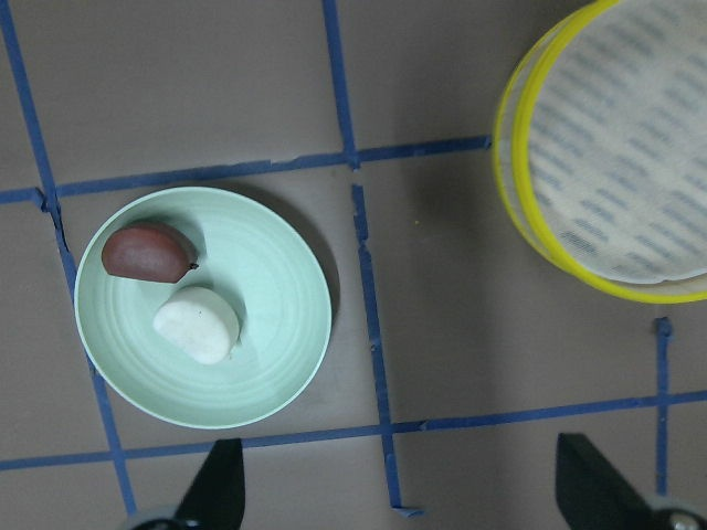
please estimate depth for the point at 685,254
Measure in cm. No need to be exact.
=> 39 cm
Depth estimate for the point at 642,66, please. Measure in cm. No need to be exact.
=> 36 cm
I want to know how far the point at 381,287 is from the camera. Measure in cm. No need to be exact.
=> 43 cm
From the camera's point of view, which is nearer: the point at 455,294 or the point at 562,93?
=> The point at 562,93
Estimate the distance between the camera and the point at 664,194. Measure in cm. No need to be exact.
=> 38 cm
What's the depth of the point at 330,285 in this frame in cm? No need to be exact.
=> 42 cm
